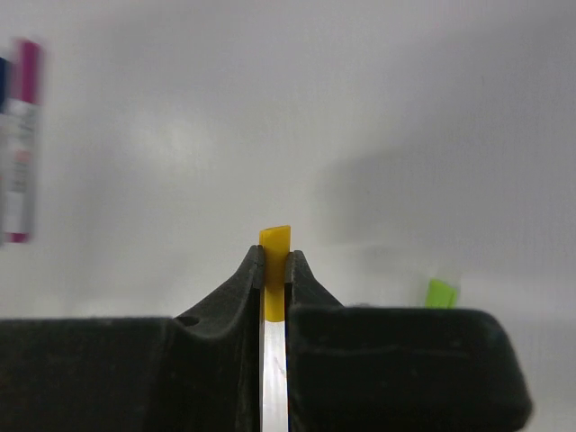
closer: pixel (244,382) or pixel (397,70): Pixel (244,382).
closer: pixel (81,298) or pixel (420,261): Pixel (420,261).
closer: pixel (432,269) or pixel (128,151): Pixel (432,269).
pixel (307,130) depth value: 20.1 centimetres.
